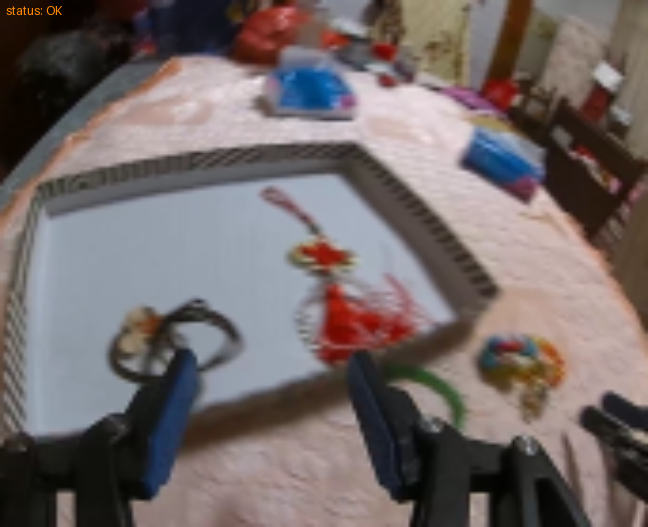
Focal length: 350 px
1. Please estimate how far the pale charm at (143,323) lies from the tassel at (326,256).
The segment joining the pale charm at (143,323) and the tassel at (326,256) has a length of 14.4 cm.
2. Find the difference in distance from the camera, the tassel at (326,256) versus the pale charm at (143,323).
From the camera, the tassel at (326,256) is more distant than the pale charm at (143,323) by 8.0 cm.
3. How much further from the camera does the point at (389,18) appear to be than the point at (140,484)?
The point at (389,18) is farther from the camera than the point at (140,484) by 217.1 cm.
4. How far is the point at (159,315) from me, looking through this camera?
The camera sees the point at (159,315) at a depth of 20.0 cm.
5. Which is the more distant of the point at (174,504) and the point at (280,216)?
Of the point at (174,504) and the point at (280,216), the one with the larger depth is the point at (280,216).
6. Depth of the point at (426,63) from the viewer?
The distance between the lens and the point at (426,63) is 255.4 cm.
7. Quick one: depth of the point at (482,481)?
From the viewpoint of this photo, the point at (482,481) is 6.7 cm away.
